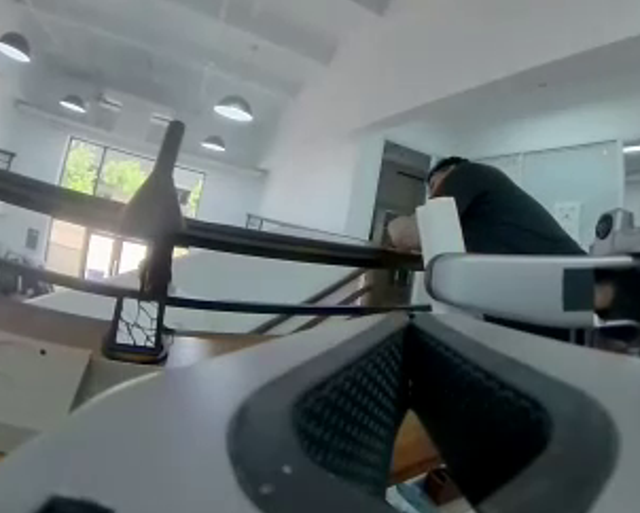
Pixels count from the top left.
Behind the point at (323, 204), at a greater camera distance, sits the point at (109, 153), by 1.56 metres.
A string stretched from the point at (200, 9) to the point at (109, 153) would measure 3.68 metres.
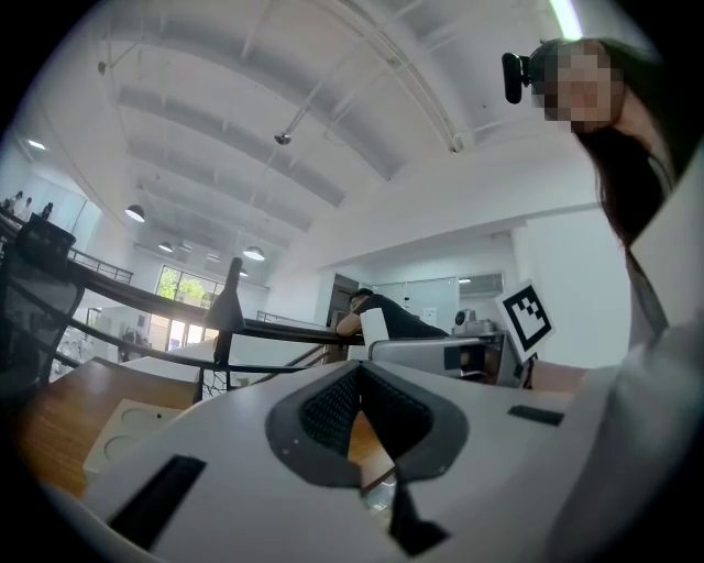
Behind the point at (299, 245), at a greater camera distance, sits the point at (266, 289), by 1.02 metres.
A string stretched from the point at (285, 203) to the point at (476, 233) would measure 4.03 metres.
